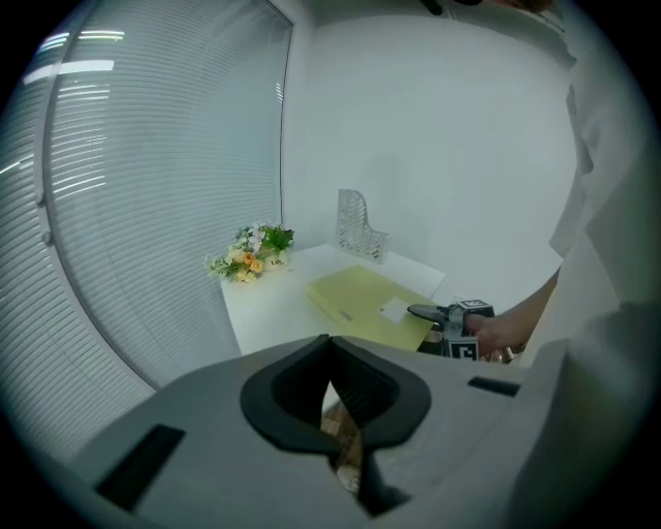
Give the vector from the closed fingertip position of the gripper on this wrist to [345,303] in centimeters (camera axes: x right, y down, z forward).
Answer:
(3.0, 5.2, 27.9)

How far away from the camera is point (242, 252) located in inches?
18.94

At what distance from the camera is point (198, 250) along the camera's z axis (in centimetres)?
56.6

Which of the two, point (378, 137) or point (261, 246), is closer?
point (261, 246)

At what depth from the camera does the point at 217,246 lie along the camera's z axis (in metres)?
0.654

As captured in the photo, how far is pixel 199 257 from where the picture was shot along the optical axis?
1.894 feet

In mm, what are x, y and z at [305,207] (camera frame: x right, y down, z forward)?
(-196, -429, 1163)

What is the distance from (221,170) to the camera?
57.0 centimetres

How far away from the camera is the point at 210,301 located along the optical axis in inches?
25.84

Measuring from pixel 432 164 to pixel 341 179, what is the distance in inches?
24.04

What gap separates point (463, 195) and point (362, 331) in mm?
1027

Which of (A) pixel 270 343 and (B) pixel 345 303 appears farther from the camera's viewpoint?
(B) pixel 345 303

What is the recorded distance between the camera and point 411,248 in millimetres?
1010

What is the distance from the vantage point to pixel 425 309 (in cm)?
32.1

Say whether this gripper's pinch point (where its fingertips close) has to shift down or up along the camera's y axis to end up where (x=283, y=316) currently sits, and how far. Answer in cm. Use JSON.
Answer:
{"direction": "down", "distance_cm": 9.0}

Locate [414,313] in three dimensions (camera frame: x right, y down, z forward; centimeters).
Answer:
(20.2, 12.4, 33.8)

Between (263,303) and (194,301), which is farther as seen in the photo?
(194,301)

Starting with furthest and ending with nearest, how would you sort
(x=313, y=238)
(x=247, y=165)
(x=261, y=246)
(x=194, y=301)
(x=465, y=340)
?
(x=313, y=238) → (x=247, y=165) → (x=194, y=301) → (x=261, y=246) → (x=465, y=340)

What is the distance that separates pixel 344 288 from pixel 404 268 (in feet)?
1.224

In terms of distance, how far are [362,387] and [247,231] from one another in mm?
580

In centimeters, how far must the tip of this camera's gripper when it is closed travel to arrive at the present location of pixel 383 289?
37.0

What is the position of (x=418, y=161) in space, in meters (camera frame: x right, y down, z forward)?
(0.546, -0.623, 0.789)

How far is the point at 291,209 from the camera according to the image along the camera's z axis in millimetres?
1063

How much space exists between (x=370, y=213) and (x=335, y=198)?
0.273m

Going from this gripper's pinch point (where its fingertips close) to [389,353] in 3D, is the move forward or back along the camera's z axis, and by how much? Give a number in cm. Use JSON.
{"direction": "back", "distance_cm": 3.4}

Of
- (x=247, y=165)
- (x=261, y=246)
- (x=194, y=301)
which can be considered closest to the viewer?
(x=261, y=246)

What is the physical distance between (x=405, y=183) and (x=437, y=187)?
0.203 meters
